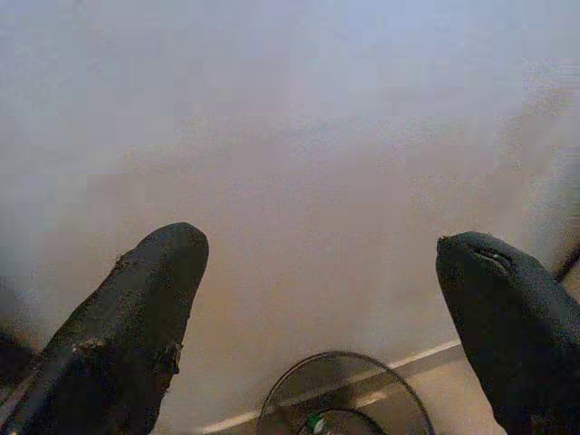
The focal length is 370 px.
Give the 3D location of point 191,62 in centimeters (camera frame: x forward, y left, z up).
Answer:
(23.3, 6.6, 9.6)

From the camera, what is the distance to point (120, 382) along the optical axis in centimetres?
6.2

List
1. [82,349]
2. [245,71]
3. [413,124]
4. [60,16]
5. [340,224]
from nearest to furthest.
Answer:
[82,349]
[60,16]
[245,71]
[413,124]
[340,224]

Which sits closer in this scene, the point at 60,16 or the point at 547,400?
the point at 547,400

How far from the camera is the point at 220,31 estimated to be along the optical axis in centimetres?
22.6

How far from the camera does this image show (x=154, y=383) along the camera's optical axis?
0.233 ft

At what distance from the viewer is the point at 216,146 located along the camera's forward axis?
0.913ft

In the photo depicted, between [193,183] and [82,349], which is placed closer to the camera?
[82,349]

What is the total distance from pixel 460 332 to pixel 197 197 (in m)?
0.250

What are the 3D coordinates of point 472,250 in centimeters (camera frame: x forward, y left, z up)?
(8.5, -4.0, -0.8)

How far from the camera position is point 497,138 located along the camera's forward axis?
0.383 meters

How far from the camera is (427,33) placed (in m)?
0.274

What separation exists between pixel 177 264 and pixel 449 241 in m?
0.067

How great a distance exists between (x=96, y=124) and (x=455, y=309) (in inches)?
9.42

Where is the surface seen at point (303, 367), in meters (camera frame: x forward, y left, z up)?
(0.602, -0.012, -0.247)

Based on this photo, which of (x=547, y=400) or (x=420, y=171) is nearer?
(x=547, y=400)

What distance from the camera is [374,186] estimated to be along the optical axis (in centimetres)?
37.5

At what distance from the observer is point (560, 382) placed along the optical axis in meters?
0.060

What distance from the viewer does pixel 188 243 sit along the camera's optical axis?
90 millimetres

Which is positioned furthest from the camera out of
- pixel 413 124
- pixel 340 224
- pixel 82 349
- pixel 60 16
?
pixel 340 224

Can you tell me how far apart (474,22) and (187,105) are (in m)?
0.222

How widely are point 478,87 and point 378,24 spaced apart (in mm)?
126

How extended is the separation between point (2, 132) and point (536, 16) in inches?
15.45
